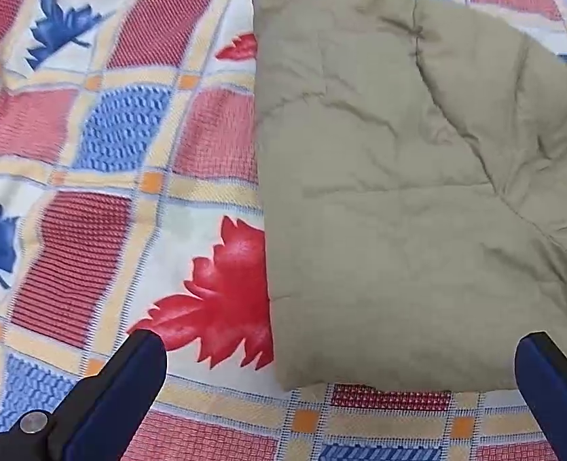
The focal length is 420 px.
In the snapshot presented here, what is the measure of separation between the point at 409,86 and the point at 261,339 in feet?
0.711

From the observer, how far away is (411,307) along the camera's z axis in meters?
0.229

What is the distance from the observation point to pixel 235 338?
0.323 metres

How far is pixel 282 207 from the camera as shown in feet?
0.891

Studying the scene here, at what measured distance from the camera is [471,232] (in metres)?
0.236

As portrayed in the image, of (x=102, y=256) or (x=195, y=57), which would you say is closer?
(x=102, y=256)

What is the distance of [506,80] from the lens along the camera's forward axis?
0.798ft

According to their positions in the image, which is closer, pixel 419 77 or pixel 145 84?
pixel 419 77

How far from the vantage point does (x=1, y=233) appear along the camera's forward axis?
0.366 metres

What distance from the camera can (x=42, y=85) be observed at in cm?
41.7

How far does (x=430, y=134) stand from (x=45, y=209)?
349 mm

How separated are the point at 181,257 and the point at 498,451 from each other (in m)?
0.308

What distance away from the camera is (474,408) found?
291 mm

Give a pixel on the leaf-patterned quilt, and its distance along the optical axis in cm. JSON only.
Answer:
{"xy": [77, 128], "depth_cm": 39.6}

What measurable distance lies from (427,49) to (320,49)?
0.076m

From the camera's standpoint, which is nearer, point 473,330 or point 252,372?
point 473,330

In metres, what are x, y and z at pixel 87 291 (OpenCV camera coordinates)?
(-0.173, 0.054, 0.338)

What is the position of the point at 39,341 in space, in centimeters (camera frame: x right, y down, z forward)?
(-22.1, 10.0, 32.3)
